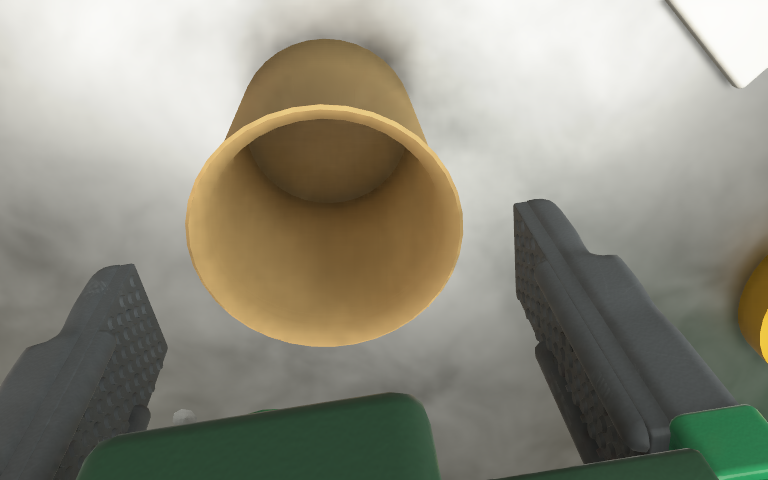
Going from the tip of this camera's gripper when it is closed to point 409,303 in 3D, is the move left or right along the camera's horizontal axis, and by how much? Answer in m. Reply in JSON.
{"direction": "right", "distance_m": 0.022}

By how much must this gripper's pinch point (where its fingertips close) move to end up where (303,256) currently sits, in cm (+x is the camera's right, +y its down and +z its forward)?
(-1.8, -0.3, 7.9)

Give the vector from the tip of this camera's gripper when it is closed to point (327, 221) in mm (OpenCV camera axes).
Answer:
(-12, -18, 108)

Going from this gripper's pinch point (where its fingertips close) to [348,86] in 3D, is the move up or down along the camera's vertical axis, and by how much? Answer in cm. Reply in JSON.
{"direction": "up", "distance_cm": 5.8}

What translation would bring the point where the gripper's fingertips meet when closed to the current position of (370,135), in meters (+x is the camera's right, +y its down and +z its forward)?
(0.007, -0.056, 0.109)

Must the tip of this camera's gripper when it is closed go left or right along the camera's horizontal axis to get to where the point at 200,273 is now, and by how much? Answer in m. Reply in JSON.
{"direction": "left", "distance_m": 0.042}

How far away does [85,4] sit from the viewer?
0.234m

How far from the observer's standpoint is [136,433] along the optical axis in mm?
55

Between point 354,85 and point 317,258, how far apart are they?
0.244ft

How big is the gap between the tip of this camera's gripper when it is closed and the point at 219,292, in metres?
0.048

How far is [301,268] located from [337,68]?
74 mm

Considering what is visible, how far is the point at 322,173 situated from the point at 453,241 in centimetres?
10.7

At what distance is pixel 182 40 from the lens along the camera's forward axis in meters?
0.244

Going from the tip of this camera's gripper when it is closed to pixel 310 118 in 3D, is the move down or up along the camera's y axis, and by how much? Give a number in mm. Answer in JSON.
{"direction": "up", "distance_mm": 43}

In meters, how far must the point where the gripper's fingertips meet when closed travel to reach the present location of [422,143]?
0.045

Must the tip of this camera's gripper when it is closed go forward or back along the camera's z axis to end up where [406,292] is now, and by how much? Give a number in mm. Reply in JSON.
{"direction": "forward", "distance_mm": 42}

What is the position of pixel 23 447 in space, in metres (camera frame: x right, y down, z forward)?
(-0.060, 0.034, 0.100)

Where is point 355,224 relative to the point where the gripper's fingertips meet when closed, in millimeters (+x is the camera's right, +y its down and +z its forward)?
(1, -17, 102)

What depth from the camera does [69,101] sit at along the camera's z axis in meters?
0.252

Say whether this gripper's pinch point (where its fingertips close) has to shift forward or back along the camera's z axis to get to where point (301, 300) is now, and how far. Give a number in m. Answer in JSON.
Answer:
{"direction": "forward", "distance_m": 0.053}
